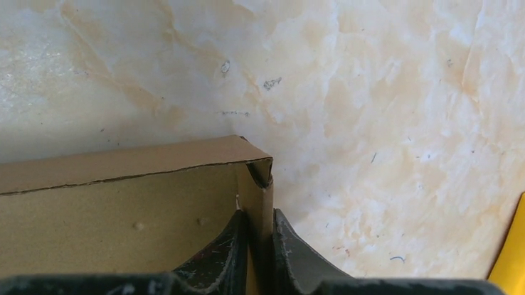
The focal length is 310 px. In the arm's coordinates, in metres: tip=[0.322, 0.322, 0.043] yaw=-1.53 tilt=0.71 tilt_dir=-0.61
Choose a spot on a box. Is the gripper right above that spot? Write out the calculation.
Box: pixel (117, 211)
Where the gripper would land: (240, 196)
Error right in the picture: about -0.062 m
Error up in the picture: about 0.007 m, ignoring height (the point only appears below the landing spot because of the viewpoint)
Picture right, in the arm's axes = (cos(yaw), sin(yaw)) = (cos(-1.53), sin(-1.53)) = (0.041, -0.999)
Picture up, in the arm's axes = (-sin(yaw), cos(yaw)) = (0.999, 0.041)
Move = error right * picture right + error up * picture up = -0.062 * (0.041, -0.999) + 0.007 * (0.999, 0.041) = (0.004, 0.062) m
Target = tip + move = (0.322, 0.322) + (0.004, 0.062) = (0.326, 0.384) m
Length of the move = sqrt(0.004^2 + 0.062^2) = 0.062 m
Lined up (within 0.02 m)? 0.062 >= 0.02, so no
